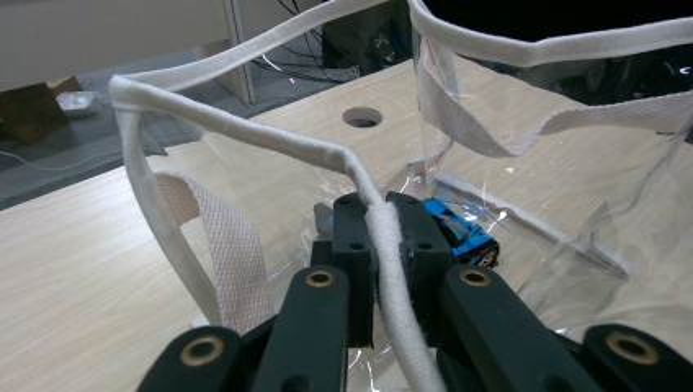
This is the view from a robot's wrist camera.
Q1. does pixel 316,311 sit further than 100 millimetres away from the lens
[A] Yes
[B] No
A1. B

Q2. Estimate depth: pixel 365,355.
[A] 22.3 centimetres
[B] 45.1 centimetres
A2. A

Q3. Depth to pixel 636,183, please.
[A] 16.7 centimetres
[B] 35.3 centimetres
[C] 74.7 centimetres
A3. B

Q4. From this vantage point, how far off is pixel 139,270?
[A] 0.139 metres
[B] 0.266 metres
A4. B

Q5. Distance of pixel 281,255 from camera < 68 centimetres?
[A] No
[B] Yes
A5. B

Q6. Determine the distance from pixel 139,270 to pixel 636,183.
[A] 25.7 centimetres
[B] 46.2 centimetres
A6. B

